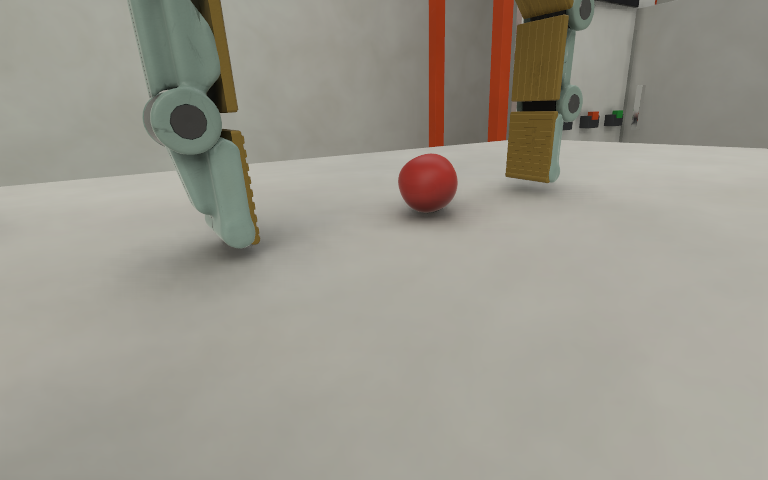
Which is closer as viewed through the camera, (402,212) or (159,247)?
(159,247)

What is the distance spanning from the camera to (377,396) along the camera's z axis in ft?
0.251

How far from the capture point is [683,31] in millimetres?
1962

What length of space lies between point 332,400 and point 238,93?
8.360 ft

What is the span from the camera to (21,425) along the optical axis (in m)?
0.072

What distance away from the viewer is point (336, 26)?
99.80 inches

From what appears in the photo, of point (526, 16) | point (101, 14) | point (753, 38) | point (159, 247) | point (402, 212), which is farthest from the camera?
point (101, 14)

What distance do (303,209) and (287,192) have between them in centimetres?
5.9

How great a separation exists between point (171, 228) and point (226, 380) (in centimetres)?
14.2

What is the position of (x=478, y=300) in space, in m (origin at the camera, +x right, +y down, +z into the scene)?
(0.026, 0.017, 0.114)

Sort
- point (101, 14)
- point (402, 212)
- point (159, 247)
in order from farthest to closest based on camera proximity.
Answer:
point (101, 14)
point (402, 212)
point (159, 247)

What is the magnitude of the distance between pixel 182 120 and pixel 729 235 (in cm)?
20.6

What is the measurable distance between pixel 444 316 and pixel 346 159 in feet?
1.282

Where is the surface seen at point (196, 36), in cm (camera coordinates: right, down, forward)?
(-5.9, -6.4, 12.8)

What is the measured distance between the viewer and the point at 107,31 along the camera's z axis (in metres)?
1.954

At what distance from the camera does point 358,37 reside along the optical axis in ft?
8.620

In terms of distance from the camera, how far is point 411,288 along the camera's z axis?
123 millimetres

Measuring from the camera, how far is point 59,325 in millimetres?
108

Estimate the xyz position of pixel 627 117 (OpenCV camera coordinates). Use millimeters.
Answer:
(1345, -677, 2250)

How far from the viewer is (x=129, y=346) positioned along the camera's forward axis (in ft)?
0.317

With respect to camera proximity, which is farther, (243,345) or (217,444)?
(243,345)

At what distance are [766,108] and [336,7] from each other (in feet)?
7.406

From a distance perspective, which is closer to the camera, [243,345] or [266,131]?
[243,345]
